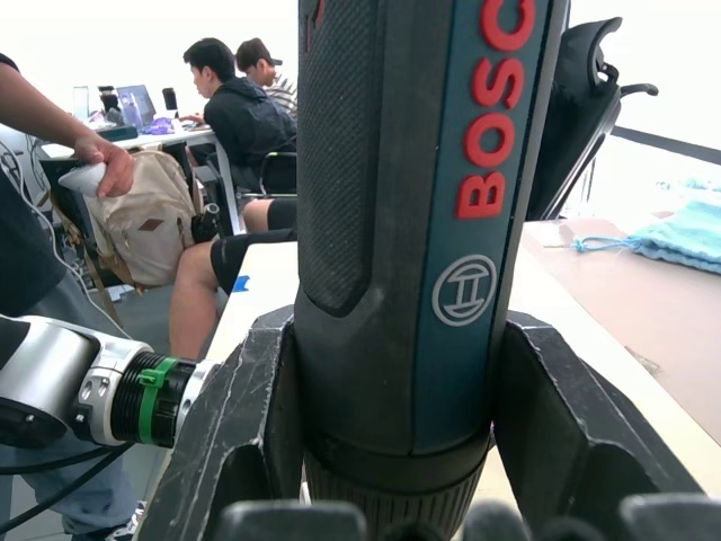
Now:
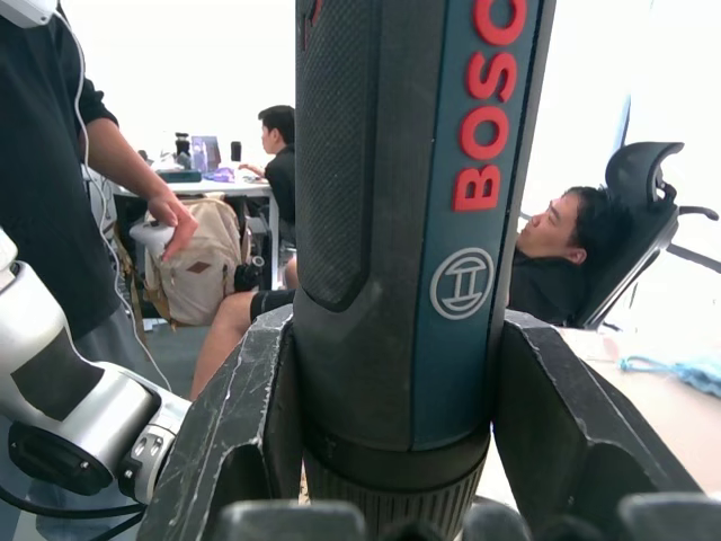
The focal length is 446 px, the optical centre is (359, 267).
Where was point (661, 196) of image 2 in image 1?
[604, 79]
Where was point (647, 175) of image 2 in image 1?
[587, 58]
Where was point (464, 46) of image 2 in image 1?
on the gripper
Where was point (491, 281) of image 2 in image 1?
on the gripper
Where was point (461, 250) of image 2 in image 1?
moved
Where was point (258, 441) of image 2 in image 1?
on the gripper
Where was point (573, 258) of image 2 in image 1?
hidden
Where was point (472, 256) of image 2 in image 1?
moved
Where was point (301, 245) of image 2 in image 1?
on the gripper
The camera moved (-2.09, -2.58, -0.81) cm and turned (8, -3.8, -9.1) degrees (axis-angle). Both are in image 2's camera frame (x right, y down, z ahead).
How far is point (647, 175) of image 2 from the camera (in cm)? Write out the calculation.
Match in image 1: (587, 58)
Lens distortion: small
With the camera's turn undone = (587, 58) rotated by (-8, 3.8, 9.1) degrees = (639, 163)
Disparity in y = 163 − 175 = -12 px
Pixels from centre = 163 − 267 = -104 px
Depth = (focal length × move down − pixels from centre × move ahead) ÷ disparity = (446 × (-2.58) − (-104) × (-0.81)) ÷ (-12) = (-1150.68 − 84.24) ÷ (-12) = -1234.92 ÷ (-12) = 102.9 cm
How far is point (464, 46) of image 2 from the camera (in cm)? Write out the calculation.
Match in image 1: it moves with the camera, so can't triangulate
Depth ≈ 5.3 cm
